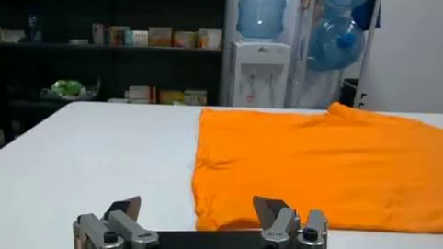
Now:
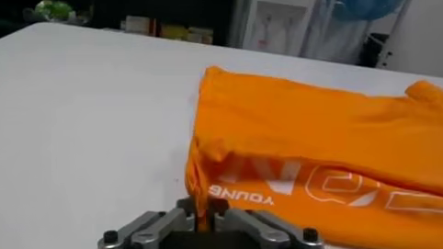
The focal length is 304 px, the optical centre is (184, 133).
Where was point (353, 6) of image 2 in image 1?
[322, 60]
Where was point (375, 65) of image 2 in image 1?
[353, 105]
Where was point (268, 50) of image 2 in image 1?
[256, 103]
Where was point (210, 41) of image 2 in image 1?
[205, 101]
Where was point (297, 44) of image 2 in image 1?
[281, 95]
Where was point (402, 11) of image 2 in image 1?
[364, 59]
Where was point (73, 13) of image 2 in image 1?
[83, 89]
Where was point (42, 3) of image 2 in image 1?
[57, 83]
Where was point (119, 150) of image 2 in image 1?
[145, 179]
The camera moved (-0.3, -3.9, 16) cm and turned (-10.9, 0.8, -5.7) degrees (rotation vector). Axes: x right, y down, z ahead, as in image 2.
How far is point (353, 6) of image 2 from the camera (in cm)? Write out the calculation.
Match in image 1: (322, 60)
Lens distortion: small
Without the rotation = (322, 60) rotated by (10.9, -0.8, 5.7) degrees = (335, 11)
Disparity in x = 335 − 353 = -18 px
Pixels from centre = 335 − 184 = 151 px
Depth = (focal length × move right − pixels from centre × move ahead) / disparity = (304 × (-0.3) − 151 × 16) / (-18) = (-91.2 − 2416) / (-18) = -2507.2 / (-18) = 139.3 cm
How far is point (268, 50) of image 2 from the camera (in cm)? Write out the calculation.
Match in image 1: (256, 103)
Lens distortion: small
Without the rotation = (256, 103) rotated by (10.9, -0.8, 5.7) degrees = (260, 51)
Disparity in x = 260 − 268 = -8 px, too small to triangulate
Depth by eye ≈ 154.7 cm
